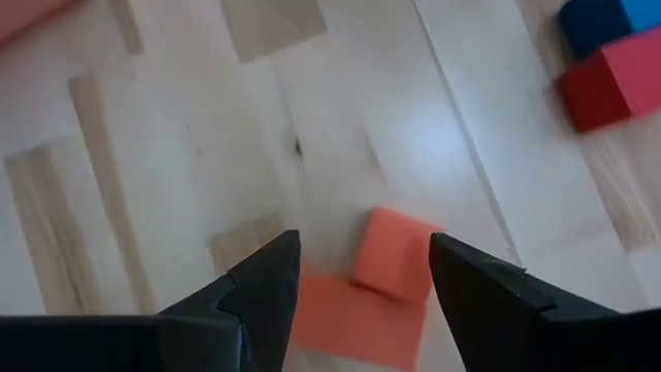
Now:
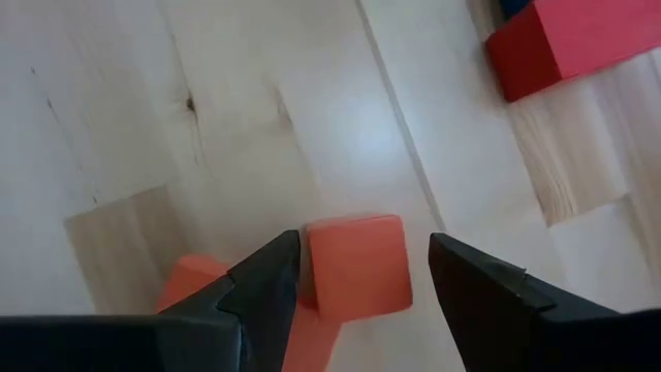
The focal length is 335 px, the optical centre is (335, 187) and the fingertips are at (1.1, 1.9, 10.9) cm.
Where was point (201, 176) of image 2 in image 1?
[304, 206]
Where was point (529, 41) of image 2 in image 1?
[597, 82]
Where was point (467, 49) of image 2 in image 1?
[536, 87]
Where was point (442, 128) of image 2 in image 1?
[513, 158]
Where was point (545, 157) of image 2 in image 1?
[622, 185]
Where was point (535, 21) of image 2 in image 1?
[602, 64]
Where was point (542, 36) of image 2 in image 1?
[610, 78]
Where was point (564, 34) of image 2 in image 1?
[633, 76]
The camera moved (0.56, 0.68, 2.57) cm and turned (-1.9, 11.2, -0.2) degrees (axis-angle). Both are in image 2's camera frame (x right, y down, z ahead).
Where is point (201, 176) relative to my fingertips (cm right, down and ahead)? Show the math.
Match in image 1: (304, 206)
Lens distortion: small
Corrected for the turn = (304, 206) rotated by (1.9, -11.2, 0.2) degrees = (236, 195)
Parallax in x = 236 - 201 = 35 px
Pixels from centre = 236 - 335 = -99 px
Depth = (focal length · move right - pixels from centre · move ahead) / parallax = (335 · 0.56 - (-99) · 2.57) / 35 = (187.6 - (-254.43)) / 35 = 442.03 / 35 = 12.6 cm
Right of the camera = (x - centre x) · depth / focal length = (201 - 335) · 12.6 / 335 = -5.0 cm
Down from the camera = (y - centre y) · depth / focal length = (176 - 187) · 12.6 / 335 = -0.4 cm
Offset = (right, down, depth) - fingertips = (-5.0, -0.4, 12.6) - (1.1, 1.9, 10.9) = (-6.1, -2.3, 1.7) cm
Between the fingers? no
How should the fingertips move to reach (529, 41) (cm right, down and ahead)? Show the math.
Match in image 1: (597, 82)
Lens distortion: small
Corrected for the turn = (597, 82) rotated by (1.9, -11.2, 0.2) degrees = (507, 84)
Parallax in y = 84 - 41 = 43 px
Pixels from centre = 84 - 187 = -103 px
Depth = (focal length · move down - pixels from centre · move ahead) / parallax = (335 · 0.68 - (-103) · 2.57) / 43 = (227.8 - (-264.71)) / 43 = 492.51 / 43 = 11.5 cm
Right of the camera = (x - centre x) · depth / focal length = (529 - 335) · 11.5 / 335 = 6.7 cm
Down from the camera = (y - centre y) · depth / focal length = (41 - 187) · 11.5 / 335 = -5.0 cm
Offset = (right, down, depth) - fingertips = (6.7, -5.0, 11.5) - (1.1, 1.9, 10.9) = (5.6, -6.9, 0.6) cm
Between the fingers? no
